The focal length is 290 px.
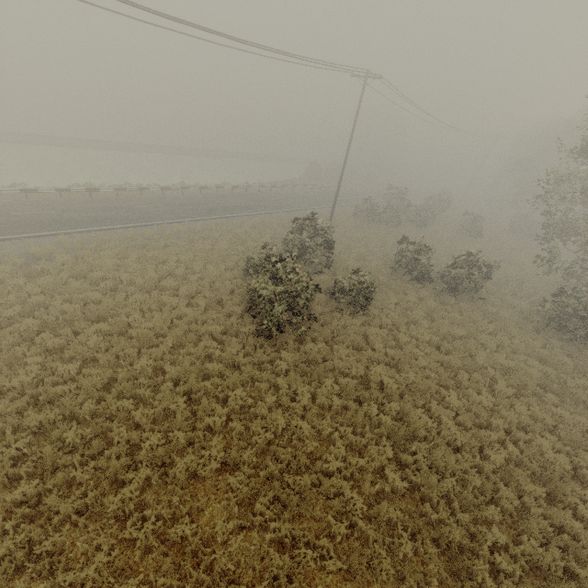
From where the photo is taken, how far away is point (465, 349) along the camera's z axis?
45.0ft

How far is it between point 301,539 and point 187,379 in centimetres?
537

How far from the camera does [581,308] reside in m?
14.8

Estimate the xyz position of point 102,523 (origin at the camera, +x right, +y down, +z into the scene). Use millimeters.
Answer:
(-4062, 4861, 6234)

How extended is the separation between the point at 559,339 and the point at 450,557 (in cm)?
1460

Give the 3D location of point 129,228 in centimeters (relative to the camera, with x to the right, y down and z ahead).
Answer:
(-1120, -446, 1997)

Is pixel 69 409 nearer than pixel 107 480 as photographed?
No

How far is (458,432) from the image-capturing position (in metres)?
9.12

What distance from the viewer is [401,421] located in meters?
9.85

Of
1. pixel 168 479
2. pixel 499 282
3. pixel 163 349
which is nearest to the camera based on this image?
pixel 168 479

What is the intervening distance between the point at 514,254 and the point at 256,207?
2667cm

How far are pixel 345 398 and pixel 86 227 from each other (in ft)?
62.0

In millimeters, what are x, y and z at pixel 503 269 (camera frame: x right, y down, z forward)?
(17507, -2039, 24625)

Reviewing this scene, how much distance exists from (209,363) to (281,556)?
20.6ft

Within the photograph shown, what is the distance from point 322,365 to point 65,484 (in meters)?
7.59

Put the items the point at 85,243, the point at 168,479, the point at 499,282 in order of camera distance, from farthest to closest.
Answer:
1. the point at 499,282
2. the point at 85,243
3. the point at 168,479

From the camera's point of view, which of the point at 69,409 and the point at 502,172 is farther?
the point at 502,172

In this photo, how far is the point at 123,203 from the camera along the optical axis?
931 inches

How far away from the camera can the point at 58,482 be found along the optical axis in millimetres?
6621

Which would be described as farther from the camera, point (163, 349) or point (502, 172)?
point (502, 172)
